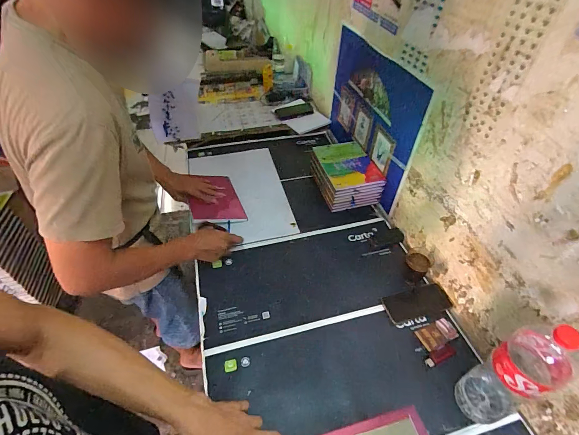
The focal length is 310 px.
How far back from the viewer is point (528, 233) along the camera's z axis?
0.57 meters

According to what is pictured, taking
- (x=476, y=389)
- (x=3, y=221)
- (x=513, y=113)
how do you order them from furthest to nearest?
(x=3, y=221)
(x=476, y=389)
(x=513, y=113)

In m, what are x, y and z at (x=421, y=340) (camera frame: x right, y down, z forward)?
(0.317, 0.296, 0.735)

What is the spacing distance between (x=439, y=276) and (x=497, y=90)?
0.48 m

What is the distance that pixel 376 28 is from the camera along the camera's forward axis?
3.296 feet

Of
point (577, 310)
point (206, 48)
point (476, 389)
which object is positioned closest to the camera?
point (577, 310)

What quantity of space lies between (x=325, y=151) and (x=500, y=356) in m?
0.85

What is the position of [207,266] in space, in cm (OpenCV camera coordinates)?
(-23.5, 14.1, 87.7)

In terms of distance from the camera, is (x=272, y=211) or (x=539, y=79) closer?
(x=539, y=79)

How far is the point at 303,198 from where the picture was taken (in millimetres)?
1183

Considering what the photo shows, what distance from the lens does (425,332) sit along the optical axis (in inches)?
29.32

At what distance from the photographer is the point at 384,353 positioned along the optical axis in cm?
72.7

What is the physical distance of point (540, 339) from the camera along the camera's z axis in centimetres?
51.0

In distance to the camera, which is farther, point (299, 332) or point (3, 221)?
point (3, 221)

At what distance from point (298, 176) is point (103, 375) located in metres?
0.95

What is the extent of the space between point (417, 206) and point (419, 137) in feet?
0.64

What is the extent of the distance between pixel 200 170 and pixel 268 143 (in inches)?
13.28

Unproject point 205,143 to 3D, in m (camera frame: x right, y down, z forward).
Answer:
(-0.368, -0.323, 1.336)

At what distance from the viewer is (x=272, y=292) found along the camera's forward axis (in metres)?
0.84

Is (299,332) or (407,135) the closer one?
(299,332)

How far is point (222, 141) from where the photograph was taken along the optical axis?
4.478ft

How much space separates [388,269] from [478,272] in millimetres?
242

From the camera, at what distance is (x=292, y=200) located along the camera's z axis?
1.19 m
